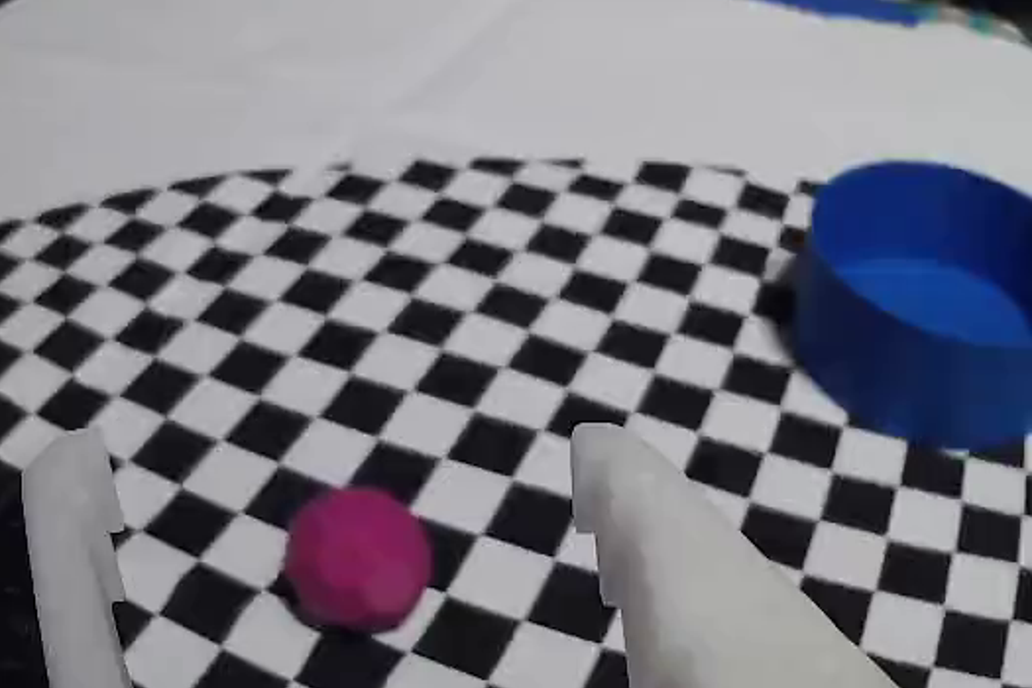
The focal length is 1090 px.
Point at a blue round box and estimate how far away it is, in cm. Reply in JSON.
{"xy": [911, 329], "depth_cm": 27.3}
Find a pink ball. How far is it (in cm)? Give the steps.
Location: (356, 553)
Endpoints: (286, 560), (431, 560)
Size in pixels = 431 - 286 = 145 px
True size ≈ 3.3 cm
Distance = focal length × true size / size in pixels = 1090 × 3.3 / 145 = 24.8 cm
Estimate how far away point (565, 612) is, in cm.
24.7
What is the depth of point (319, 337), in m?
0.334
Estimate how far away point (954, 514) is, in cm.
26.6
